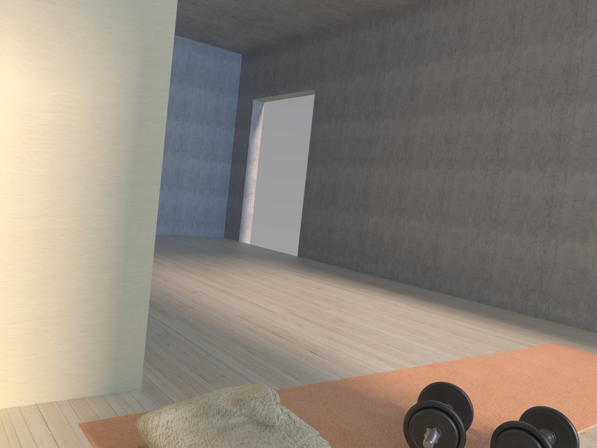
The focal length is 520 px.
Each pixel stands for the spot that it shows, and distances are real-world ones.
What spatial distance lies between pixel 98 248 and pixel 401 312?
2442 millimetres

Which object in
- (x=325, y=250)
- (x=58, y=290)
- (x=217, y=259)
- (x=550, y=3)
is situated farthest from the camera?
(x=325, y=250)

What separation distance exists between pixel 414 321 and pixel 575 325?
131 centimetres

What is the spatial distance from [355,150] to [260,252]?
5.76ft

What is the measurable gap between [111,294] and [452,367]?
1.59 m

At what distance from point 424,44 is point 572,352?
3.20m

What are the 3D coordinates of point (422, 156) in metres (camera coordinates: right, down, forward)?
(1.18, -0.65, 4.92)

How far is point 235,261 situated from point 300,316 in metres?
2.31

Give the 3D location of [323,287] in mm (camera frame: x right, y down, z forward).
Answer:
(210, 528, 4278)

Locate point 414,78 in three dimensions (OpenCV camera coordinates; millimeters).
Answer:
(1137, -1422, 5053)

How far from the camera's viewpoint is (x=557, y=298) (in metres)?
3.84

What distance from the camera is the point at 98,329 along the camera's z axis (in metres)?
1.68

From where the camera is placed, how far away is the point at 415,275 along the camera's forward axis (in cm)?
491

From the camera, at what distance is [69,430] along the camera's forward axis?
4.74 ft

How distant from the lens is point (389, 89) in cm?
532

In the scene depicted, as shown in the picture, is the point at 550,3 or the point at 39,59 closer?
the point at 39,59

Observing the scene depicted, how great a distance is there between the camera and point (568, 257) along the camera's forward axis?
3793 mm

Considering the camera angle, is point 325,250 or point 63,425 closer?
point 63,425

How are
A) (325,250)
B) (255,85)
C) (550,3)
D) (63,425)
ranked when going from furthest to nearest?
(255,85) > (325,250) > (550,3) > (63,425)

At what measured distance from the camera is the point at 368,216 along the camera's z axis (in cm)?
546

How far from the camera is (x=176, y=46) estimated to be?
7146 millimetres

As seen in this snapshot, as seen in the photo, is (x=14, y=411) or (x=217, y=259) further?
(x=217, y=259)

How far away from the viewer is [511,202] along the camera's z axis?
417 centimetres
